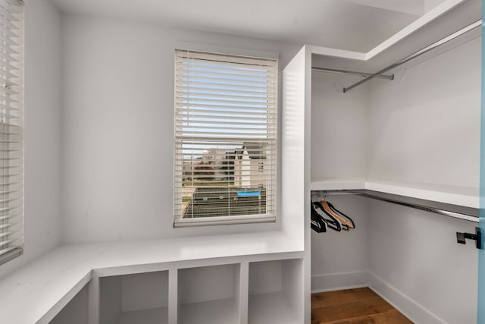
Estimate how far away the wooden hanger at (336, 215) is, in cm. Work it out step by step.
Opposite edges: (324, 199), (351, 229)
True size ~ 31.8 cm
Size in pixels = sqrt((351 - 324)**2 + (229 - 199)**2) = 40 px
Focal length ~ 220 px
Depth = focal length * true size / size in pixels = 220 * 31.8 / 40 = 174.9 cm
